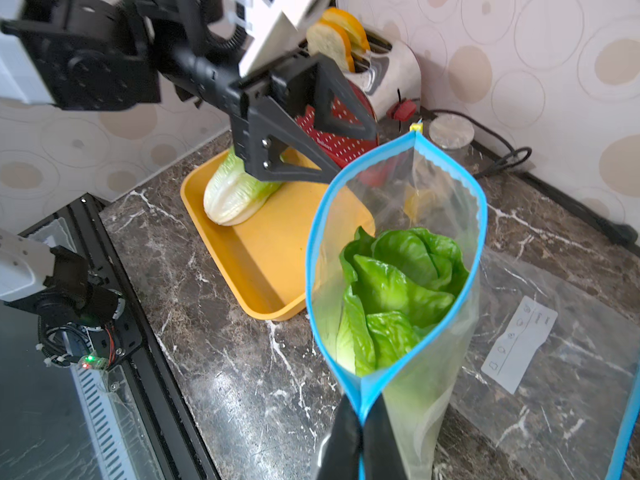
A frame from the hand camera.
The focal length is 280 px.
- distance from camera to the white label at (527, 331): 44cm.
